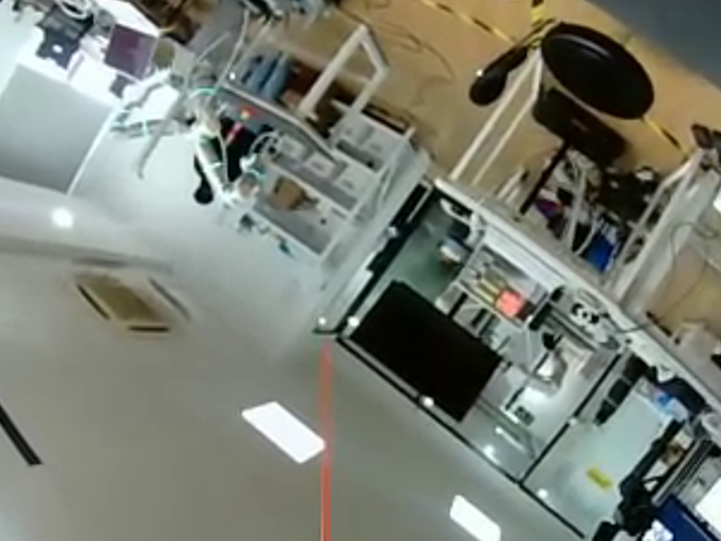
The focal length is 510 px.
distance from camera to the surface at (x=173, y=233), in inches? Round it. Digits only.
213
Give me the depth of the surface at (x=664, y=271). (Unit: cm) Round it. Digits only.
162
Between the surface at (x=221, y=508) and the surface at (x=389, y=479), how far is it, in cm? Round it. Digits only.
206
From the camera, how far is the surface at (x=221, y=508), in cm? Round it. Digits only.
241
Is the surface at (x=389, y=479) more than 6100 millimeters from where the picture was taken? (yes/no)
No
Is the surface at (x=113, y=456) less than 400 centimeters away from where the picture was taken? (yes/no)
Yes
